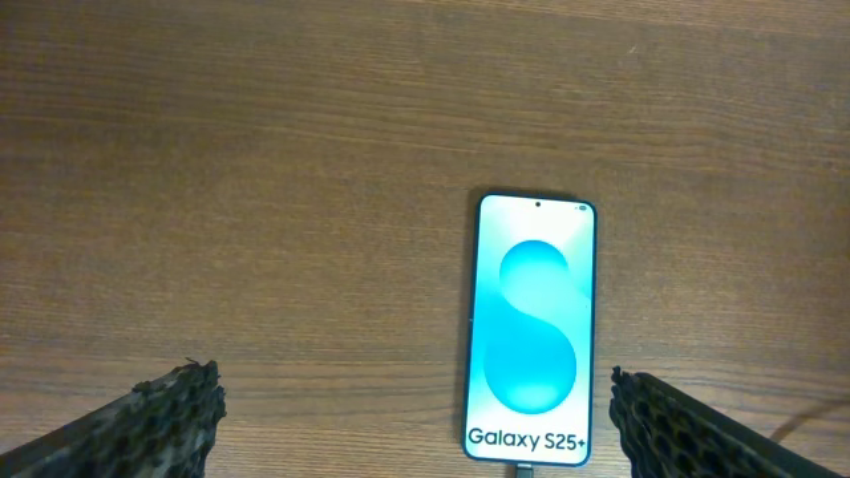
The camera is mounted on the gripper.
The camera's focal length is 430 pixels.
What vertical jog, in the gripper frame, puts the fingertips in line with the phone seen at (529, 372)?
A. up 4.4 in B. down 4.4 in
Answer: B
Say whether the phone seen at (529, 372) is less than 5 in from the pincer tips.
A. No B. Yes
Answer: A
